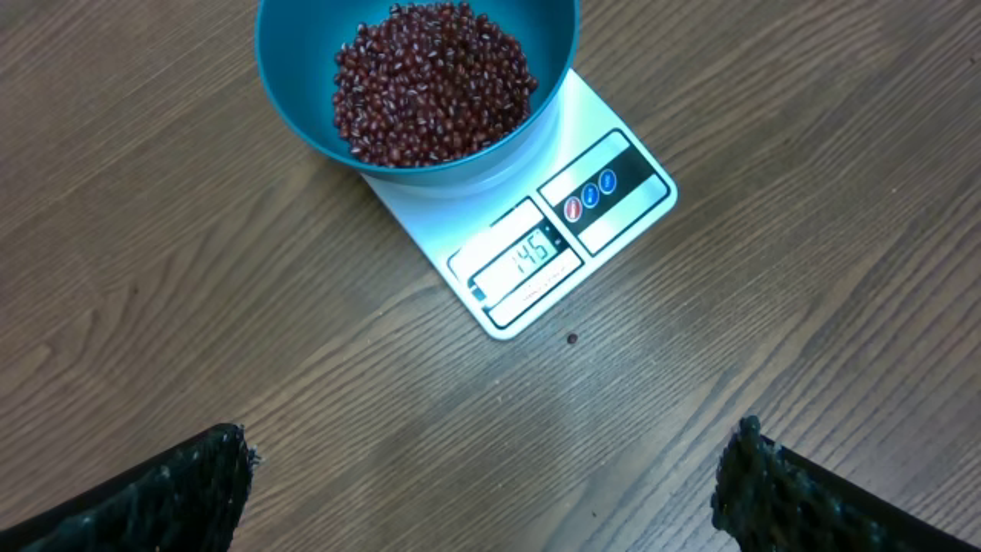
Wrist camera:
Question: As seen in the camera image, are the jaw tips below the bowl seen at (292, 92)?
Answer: yes

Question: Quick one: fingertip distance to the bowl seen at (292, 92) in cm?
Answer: about 24.5 centimetres

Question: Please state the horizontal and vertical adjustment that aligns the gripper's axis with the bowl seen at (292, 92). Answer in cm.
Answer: left: 10.9 centimetres; up: 4.4 centimetres

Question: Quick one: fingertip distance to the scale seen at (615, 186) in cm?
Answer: about 25.0 centimetres

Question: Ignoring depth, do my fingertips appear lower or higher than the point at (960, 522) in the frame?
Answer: higher

